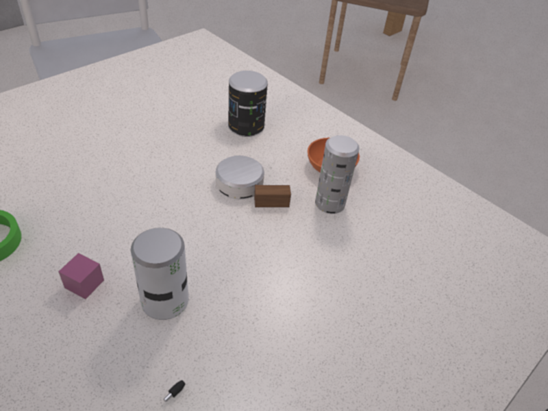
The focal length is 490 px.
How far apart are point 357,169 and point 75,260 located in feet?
1.72

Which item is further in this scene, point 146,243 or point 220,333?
point 220,333

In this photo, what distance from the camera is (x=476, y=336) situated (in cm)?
69.7

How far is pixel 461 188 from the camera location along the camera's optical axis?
0.92m

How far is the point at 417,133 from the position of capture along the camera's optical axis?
7.513ft

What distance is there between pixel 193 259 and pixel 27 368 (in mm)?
262

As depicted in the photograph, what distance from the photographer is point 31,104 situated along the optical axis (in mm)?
1008

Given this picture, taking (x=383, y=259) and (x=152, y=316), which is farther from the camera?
(x=383, y=259)

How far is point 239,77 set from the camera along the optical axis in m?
0.94

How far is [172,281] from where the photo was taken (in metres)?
0.62

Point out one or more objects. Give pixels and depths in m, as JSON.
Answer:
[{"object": "plug", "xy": [175, 390], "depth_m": 0.597}, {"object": "can", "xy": [239, 177], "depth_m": 0.846}, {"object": "block", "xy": [81, 275], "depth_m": 0.673}]

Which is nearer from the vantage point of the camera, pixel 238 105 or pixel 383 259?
pixel 383 259

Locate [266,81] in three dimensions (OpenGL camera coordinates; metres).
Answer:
(-0.015, 0.233, -0.932)

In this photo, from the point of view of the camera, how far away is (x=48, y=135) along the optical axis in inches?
37.08

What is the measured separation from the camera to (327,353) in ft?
2.17

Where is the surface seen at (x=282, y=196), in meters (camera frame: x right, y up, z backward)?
(0.014, 0.014, -0.833)

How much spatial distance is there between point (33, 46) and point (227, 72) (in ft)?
3.01

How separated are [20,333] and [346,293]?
45.1 centimetres
